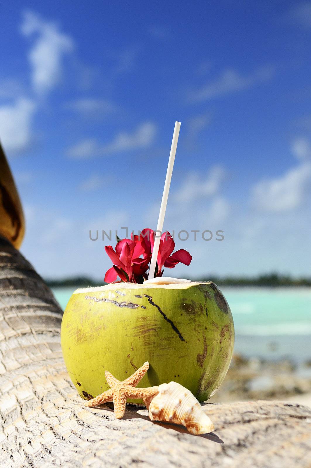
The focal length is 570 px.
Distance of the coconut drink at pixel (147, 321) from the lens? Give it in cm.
I'd estimate 52.7 centimeters.
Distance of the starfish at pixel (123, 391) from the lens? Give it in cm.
I'd estimate 51.9 centimeters.
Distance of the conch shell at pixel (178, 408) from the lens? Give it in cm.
I'd estimate 48.1 centimeters.
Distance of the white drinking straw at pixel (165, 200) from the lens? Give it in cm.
I'd estimate 58.3 centimeters.
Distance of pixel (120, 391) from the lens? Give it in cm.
I'd estimate 52.0 centimeters.
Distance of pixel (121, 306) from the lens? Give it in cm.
I'd estimate 53.4 centimeters.
